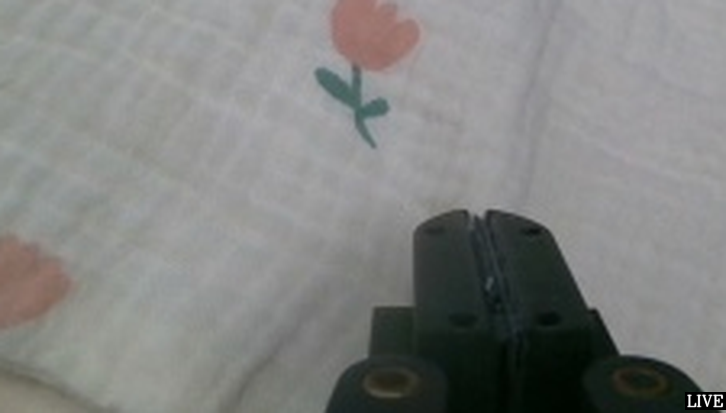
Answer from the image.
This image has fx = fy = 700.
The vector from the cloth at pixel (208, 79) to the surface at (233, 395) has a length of 5.7 cm.
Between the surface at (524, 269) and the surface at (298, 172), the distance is 5.0 cm.
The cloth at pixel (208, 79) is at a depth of 12.9 cm.
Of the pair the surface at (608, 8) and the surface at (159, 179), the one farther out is the surface at (608, 8).
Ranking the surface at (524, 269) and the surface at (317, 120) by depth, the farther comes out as the surface at (317, 120).
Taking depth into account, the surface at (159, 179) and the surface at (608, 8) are 9.9 cm apart.
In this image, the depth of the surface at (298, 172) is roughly 12.3 cm.
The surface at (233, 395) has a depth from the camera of 10.6 cm.
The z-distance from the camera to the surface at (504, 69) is 13.8 cm.
